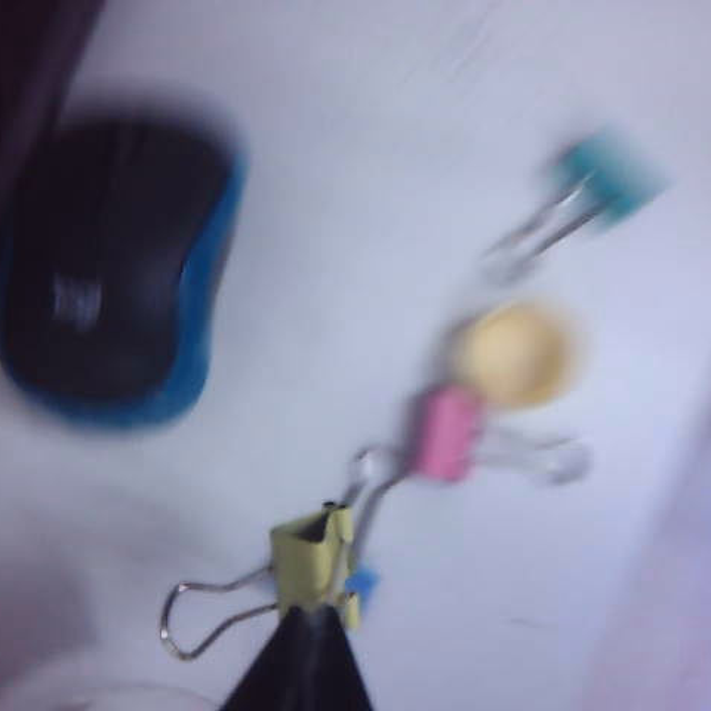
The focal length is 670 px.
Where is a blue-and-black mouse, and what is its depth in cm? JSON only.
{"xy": [117, 230], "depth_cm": 16.3}
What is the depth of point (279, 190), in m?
0.201
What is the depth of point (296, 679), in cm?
8.2
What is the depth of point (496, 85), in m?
0.208
